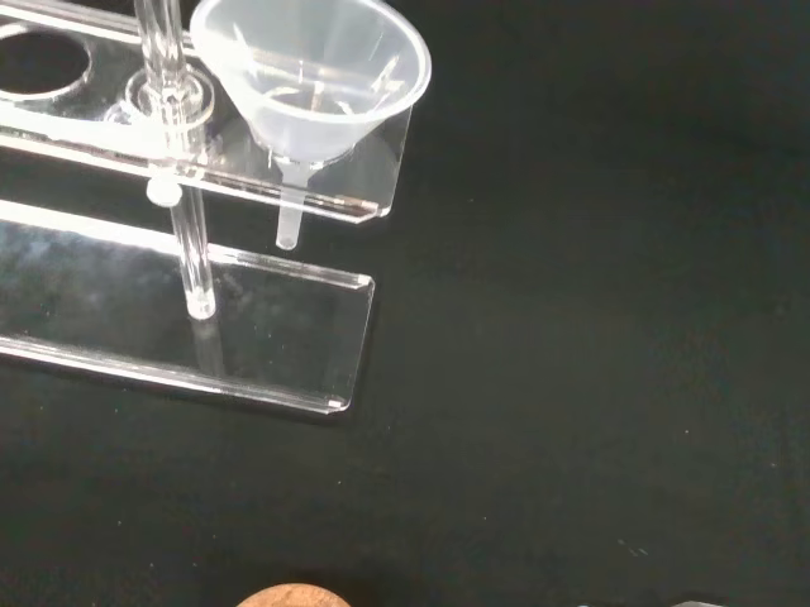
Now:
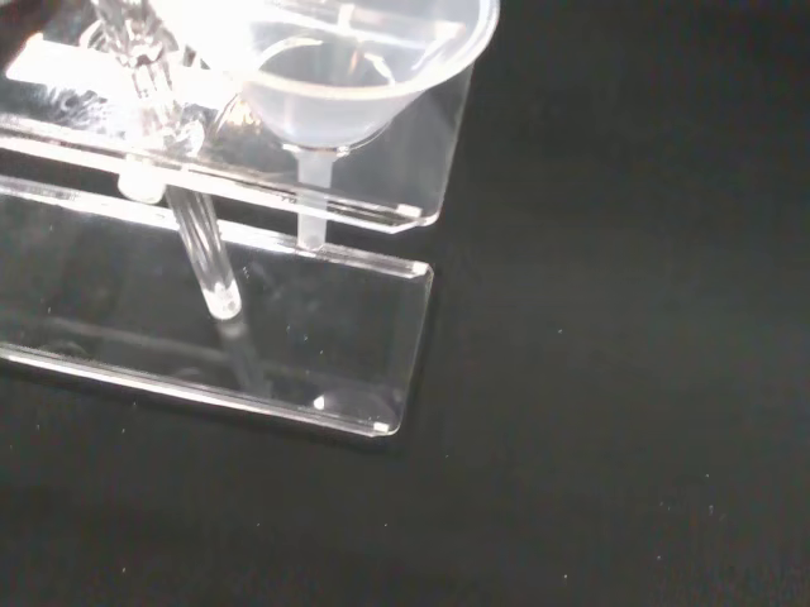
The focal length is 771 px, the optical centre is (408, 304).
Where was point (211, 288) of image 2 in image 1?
[192, 291]
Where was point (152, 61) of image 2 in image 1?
[178, 101]
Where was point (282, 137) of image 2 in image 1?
[277, 152]
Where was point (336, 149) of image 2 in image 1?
[313, 164]
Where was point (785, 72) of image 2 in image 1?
[654, 132]
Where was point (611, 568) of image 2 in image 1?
[521, 513]
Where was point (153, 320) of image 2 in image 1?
[139, 321]
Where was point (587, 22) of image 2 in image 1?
[497, 89]
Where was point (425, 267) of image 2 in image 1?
[368, 279]
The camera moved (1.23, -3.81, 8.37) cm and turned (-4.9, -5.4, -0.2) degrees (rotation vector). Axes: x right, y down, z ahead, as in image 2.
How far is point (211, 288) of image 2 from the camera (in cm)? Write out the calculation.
In image 1: (192, 291)
Lens distortion: small
Corrected for the turn = (192, 291) rotated by (4.9, 5.4, 0.2) degrees = (268, 225)
Parallax in y = 225 - 288 = -63 px
Pixels from centre = 225 - 304 = -79 px
Depth = (focal length * move down - pixels from centre * move ahead) / parallax = (771 * (-3.81) - (-79) * 8.37) / (-63) = (-2937.51 - (-661.23)) / (-63) = -2276.28 / (-63) = 36.1 cm
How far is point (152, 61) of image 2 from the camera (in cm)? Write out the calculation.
In image 1: (178, 101)
Lens distortion: small
Corrected for the turn = (178, 101) rotated by (4.9, 5.4, 0.2) degrees = (251, 34)
Parallax in x = 251 - 152 = 99 px
Pixels from centre = 251 - 408 = -157 px
Depth = (focal length * move right - pixels from centre * move ahead) / parallax = (771 * 1.23 - (-157) * 8.37) / 99 = (948.33 - (-1314.09)) / 99 = 2262.42 / 99 = 22.9 cm
